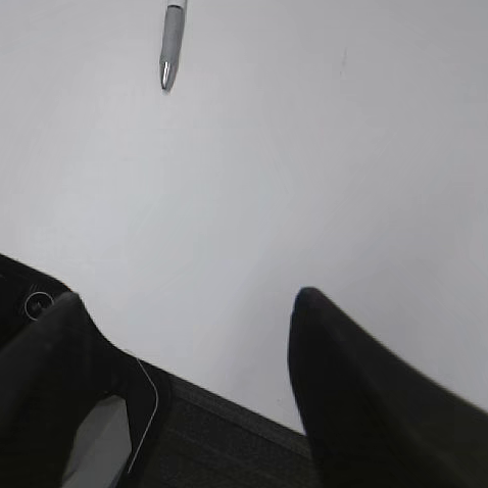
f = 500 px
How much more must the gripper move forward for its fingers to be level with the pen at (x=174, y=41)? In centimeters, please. 24.3 centimeters
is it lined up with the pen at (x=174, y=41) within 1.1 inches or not no
